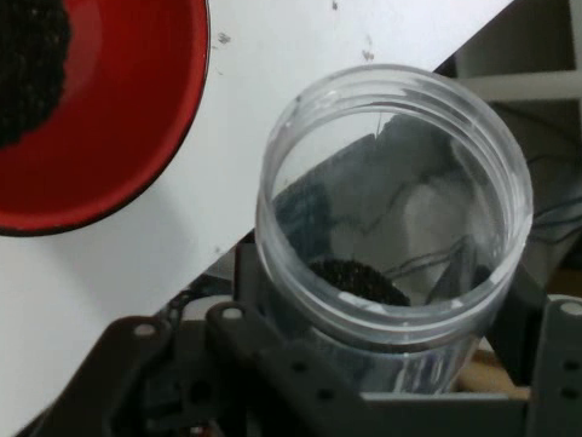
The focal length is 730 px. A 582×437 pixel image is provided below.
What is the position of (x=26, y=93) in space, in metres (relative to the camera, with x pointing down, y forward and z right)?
(-0.052, 0.300, -0.110)

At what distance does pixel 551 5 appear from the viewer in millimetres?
1359

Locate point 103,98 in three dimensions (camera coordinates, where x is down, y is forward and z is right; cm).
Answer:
(-5.3, 31.8, -8.3)

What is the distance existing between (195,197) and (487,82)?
0.88 metres

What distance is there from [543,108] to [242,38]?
3.095 feet

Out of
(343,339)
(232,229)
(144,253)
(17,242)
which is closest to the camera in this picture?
(343,339)

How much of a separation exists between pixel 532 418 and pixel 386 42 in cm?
42.4

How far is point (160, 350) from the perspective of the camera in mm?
134

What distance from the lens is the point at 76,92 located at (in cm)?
31.9

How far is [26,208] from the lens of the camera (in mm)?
261

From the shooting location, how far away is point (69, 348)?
1.128 ft

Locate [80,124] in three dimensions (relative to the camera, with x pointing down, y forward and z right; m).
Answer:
(-0.041, 0.312, -0.091)

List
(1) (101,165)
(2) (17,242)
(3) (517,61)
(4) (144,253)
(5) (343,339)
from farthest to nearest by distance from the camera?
(3) (517,61) → (4) (144,253) → (2) (17,242) → (1) (101,165) → (5) (343,339)

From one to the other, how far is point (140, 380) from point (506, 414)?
0.06m

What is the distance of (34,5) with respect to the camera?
298 millimetres

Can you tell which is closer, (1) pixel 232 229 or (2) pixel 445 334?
(2) pixel 445 334

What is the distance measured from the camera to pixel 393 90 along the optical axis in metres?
0.19

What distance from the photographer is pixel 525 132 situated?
133.9 centimetres

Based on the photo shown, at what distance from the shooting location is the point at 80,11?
1.039 ft

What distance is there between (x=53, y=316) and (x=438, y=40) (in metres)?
0.36

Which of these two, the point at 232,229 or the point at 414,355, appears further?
the point at 232,229

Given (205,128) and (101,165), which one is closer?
(101,165)

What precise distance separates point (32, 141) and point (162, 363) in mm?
197
